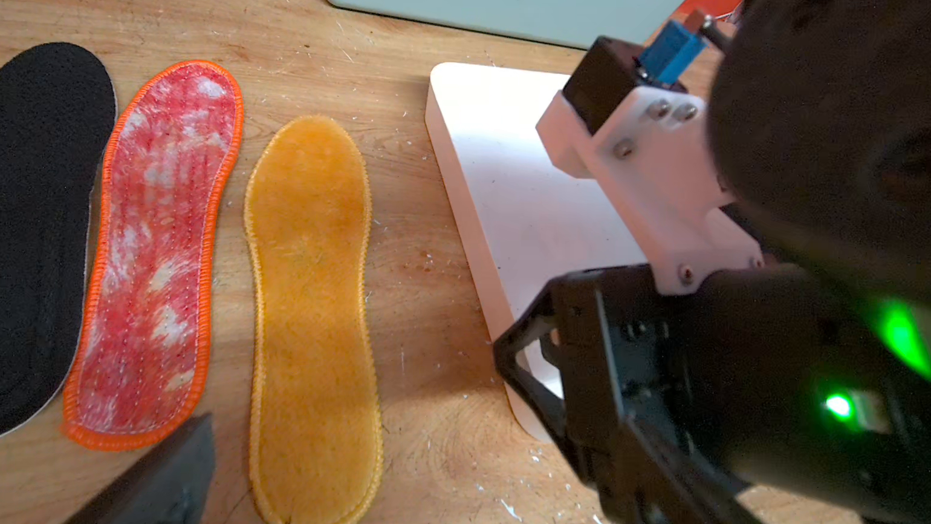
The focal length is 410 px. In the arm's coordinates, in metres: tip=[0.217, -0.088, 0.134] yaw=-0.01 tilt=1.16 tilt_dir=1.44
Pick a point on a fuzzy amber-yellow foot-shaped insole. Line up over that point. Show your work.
Fuzzy amber-yellow foot-shaped insole: at (316, 438)
Where the gripper would land: (336, 490)
Offset right in the image ≈ -0.012 m
Offset up in the image ≈ 0.019 m
Image right, in the arm's axes = (cos(yaw), sin(yaw)) = (cos(-0.01), sin(-0.01)) = (1.000, -0.010)
Image up, in the arm's axes = (-sin(yaw), cos(yaw)) = (0.010, 1.000)
Move = offset right · image right + offset up · image up = -0.012 · (1.000, -0.010) + 0.019 · (0.010, 1.000) = (-0.012, 0.019) m
Goal = tip + move = (0.217, -0.088) + (-0.012, 0.019) = (0.205, -0.069) m
Length of the move = √((-0.012)² + 0.019²) = 0.022 m
Lined up already (within 0.02 m)? 0.022 ≥ 0.02, so no
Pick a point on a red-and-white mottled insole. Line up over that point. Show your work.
Red-and-white mottled insole: at (135, 386)
Where the gripper would land: (336, 490)
Offset right in the image ≈ -0.096 m
Offset up in the image ≈ 0.035 m
Image right, in the arm's axes = (cos(yaw), sin(yaw)) = (cos(-0.01), sin(-0.01)) = (1.000, -0.010)
Image up, in the arm's axes = (-sin(yaw), cos(yaw)) = (0.010, 1.000)
Move = offset right · image right + offset up · image up = -0.096 · (1.000, -0.010) + 0.035 · (0.010, 1.000) = (-0.096, 0.036) m
Goal = tip + move = (0.217, -0.088) + (-0.096, 0.036) = (0.121, -0.052) m
Length of the move = √((-0.096)² + 0.036²) = 0.103 m
Lined up already (within 0.02 m)? 0.103 ≥ 0.02, so no
